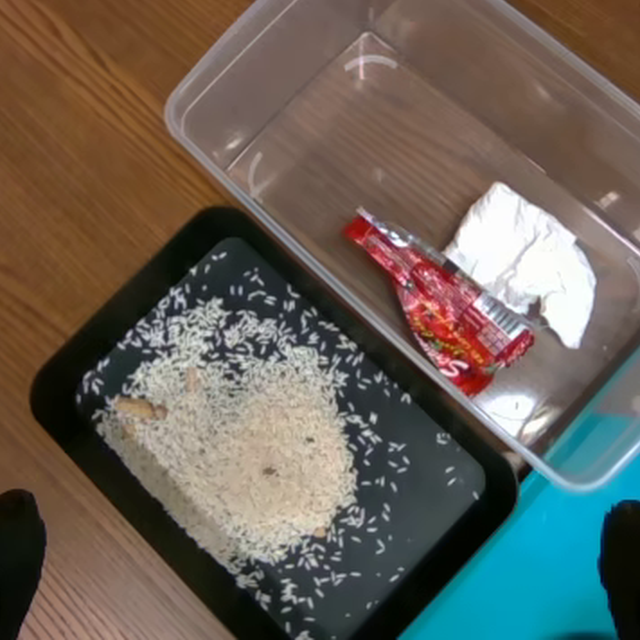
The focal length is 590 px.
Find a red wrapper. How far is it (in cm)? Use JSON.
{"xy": [473, 335], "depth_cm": 35.9}
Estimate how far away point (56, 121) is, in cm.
44.3
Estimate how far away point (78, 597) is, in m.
0.388
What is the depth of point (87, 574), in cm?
39.0
